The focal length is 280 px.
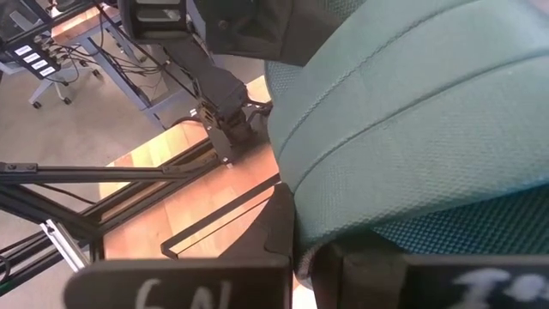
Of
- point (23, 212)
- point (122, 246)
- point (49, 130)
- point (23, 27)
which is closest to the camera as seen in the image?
point (23, 212)

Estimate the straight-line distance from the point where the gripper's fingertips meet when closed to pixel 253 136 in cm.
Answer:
48.5

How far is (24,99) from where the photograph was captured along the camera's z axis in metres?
2.548

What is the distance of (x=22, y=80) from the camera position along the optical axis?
2.733 metres

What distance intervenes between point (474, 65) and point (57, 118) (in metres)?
2.864

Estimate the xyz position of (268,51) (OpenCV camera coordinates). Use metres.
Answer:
(-0.004, -0.053, 0.147)

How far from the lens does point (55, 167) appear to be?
1.408 ft

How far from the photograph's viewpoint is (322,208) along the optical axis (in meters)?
0.074

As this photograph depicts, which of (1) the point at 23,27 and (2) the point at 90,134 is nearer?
(1) the point at 23,27

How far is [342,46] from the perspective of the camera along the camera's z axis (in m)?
0.087

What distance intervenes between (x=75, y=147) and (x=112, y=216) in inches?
70.81

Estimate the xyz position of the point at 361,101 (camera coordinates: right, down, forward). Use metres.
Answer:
(0.024, -0.014, 0.076)

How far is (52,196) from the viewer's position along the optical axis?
18.81 inches

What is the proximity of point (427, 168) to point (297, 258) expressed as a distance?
4.1 cm

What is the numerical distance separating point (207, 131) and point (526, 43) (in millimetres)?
588

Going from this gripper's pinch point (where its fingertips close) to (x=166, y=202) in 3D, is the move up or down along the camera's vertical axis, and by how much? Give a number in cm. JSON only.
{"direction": "down", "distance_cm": 8.3}

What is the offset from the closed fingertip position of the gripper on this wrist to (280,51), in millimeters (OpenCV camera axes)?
(-8, -70, 33)

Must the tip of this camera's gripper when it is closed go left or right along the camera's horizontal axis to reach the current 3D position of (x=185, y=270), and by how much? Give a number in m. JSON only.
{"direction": "left", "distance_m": 0.021}

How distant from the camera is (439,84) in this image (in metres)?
0.066

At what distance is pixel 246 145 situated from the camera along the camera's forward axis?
0.589 metres

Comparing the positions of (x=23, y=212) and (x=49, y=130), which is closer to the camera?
(x=23, y=212)

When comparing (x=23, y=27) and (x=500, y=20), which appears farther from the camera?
(x=23, y=27)

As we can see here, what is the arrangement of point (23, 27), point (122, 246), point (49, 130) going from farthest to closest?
1. point (49, 130)
2. point (23, 27)
3. point (122, 246)

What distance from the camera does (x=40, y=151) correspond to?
2.063 metres

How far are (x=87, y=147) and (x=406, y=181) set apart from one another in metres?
2.309

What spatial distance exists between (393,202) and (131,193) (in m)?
0.613

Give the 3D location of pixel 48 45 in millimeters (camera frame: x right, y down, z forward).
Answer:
(-1148, -546, 1402)
